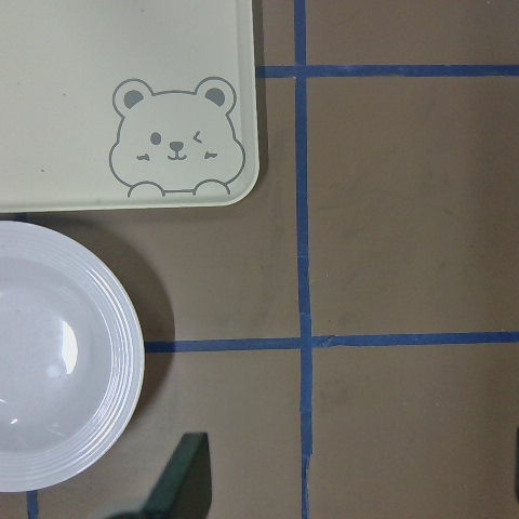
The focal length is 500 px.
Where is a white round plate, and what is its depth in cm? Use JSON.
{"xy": [58, 350], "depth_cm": 43.6}
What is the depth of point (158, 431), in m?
0.451
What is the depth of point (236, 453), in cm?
45.4
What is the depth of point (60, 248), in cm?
40.8
